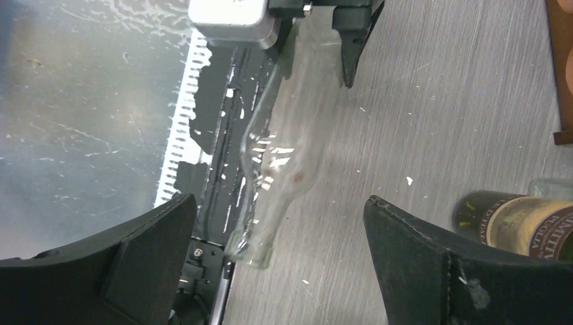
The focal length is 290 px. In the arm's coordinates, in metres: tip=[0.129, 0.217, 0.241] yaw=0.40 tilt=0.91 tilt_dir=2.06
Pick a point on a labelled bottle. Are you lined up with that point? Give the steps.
Labelled bottle: at (521, 223)
Spot straight below the gripper: (301, 184)
Offset right in the image: about 0.179 m
Offset up in the image: about -0.025 m
Image right, in the arm's axes = (cos(yaw), sin(yaw)) = (cos(0.40), sin(0.40)) = (0.921, 0.389)
Image up, in the arm's axes = (-sin(yaw), cos(yaw)) = (-0.389, 0.921)
Move = offset right * image right + offset up * image up = 0.179 * (0.921, 0.389) + (-0.025) * (-0.389, 0.921) = (0.175, 0.047) m
New position = tip + move = (0.129, 0.217) + (0.175, 0.047) = (0.304, 0.264) m
Length of the move = sqrt(0.175^2 + 0.047^2) = 0.181 m
Lined up (within 0.02 m)? 0.181 >= 0.02, so no
